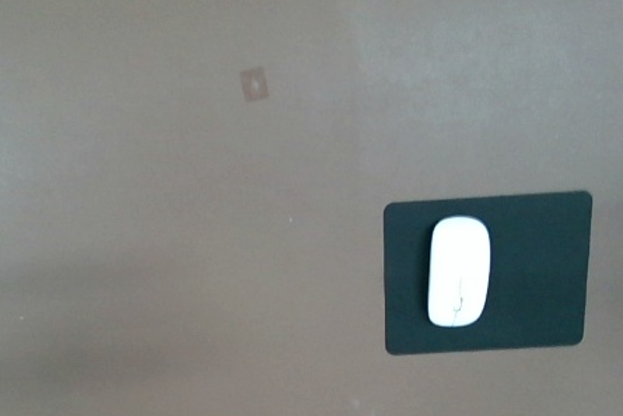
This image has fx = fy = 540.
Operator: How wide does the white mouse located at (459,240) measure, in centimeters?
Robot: 5.9 cm
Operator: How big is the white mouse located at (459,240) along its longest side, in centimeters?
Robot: 11.5 cm
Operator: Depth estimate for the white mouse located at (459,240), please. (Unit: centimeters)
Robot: 53.5 cm
